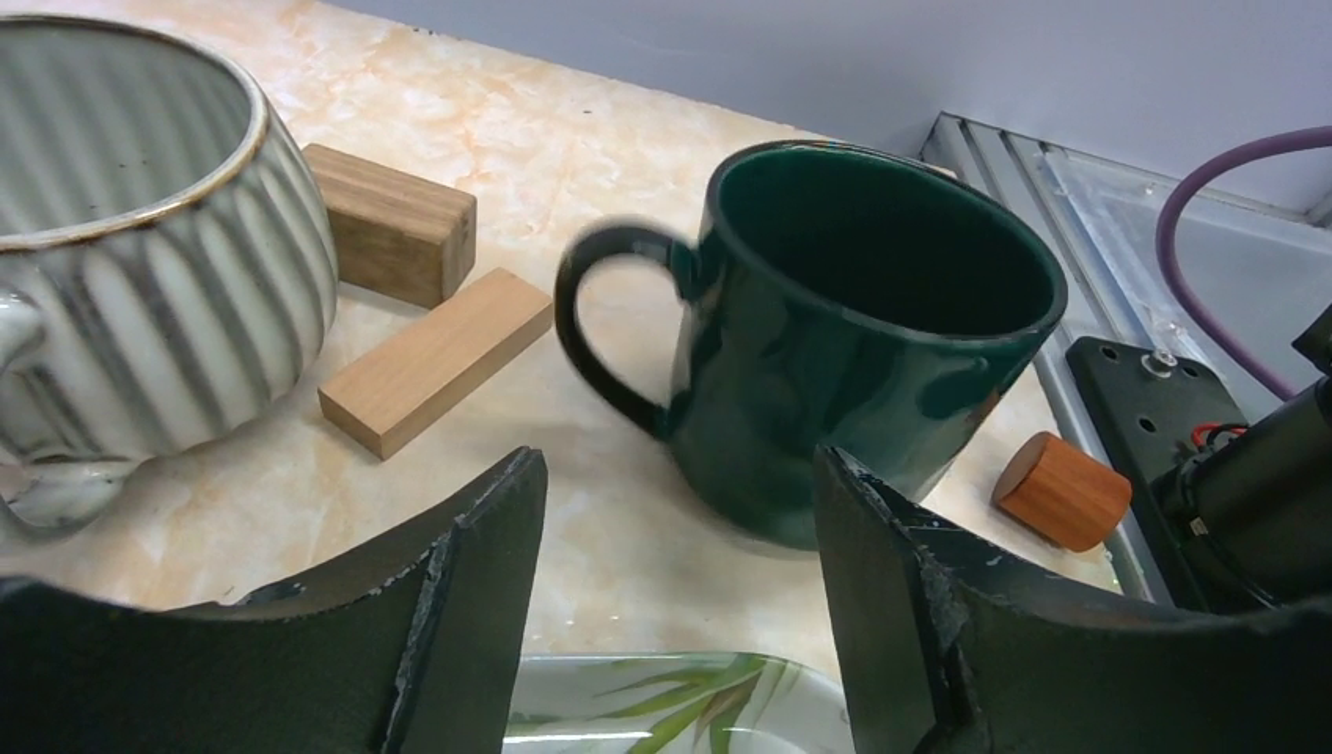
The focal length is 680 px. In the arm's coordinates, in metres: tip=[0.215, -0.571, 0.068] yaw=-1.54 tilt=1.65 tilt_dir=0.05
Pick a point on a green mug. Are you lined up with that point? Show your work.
Green mug: pixel (856, 338)
Spot straight below the gripper: (639, 576)
Gap right in the picture: about 0.028 m
Gap up in the picture: about 0.007 m
Picture right, in the arm's axes = (cos(yaw), sin(yaw)) = (cos(-1.54), sin(-1.54)) = (0.031, -1.000)
Picture up, in the arm's axes = (-sin(yaw), cos(yaw)) = (1.000, 0.031)
Move = gap right * picture right + gap up * picture up = 0.028 * (0.031, -1.000) + 0.007 * (1.000, 0.031) = (0.008, -0.028) m
Goal = tip + move = (0.215, -0.571) + (0.008, -0.028) = (0.223, -0.599) m
Distance to move = sqrt(0.008^2 + (-0.028)^2) = 0.029 m
Lined up (within 0.02 m)? 0.029 >= 0.02, so no
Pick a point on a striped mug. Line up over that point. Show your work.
Striped mug: pixel (142, 236)
Spot straight below the gripper: (639, 576)
Gap right in the picture: about -0.108 m
Gap up in the picture: about 0.014 m
Picture right, in the arm's axes = (cos(yaw), sin(yaw)) = (cos(-1.54), sin(-1.54)) = (0.031, -1.000)
Picture up, in the arm's axes = (-sin(yaw), cos(yaw)) = (1.000, 0.031)
Move = gap right * picture right + gap up * picture up = -0.108 * (0.031, -1.000) + 0.014 * (1.000, 0.031) = (0.011, 0.108) m
Goal = tip + move = (0.215, -0.571) + (0.011, 0.108) = (0.226, -0.463) m
Distance to move = sqrt(0.011^2 + 0.108^2) = 0.109 m
Lined up to begin with (within 0.02 m)? 0.109 >= 0.02, so no
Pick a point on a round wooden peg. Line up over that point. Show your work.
Round wooden peg: pixel (1064, 490)
Spot straight below the gripper: (639, 576)
Gap right in the picture: about 0.130 m
Gap up in the picture: about 0.032 m
Picture right, in the arm's axes = (cos(yaw), sin(yaw)) = (cos(-1.54), sin(-1.54)) = (0.031, -1.000)
Picture up, in the arm's axes = (-sin(yaw), cos(yaw)) = (1.000, 0.031)
Move = gap right * picture right + gap up * picture up = 0.130 * (0.031, -1.000) + 0.032 * (1.000, 0.031) = (0.036, -0.129) m
Goal = tip + move = (0.215, -0.571) + (0.036, -0.129) = (0.251, -0.700) m
Distance to move = sqrt(0.036^2 + (-0.129)^2) = 0.134 m
Lined up to begin with (within 0.02 m)? 0.134 >= 0.02, so no
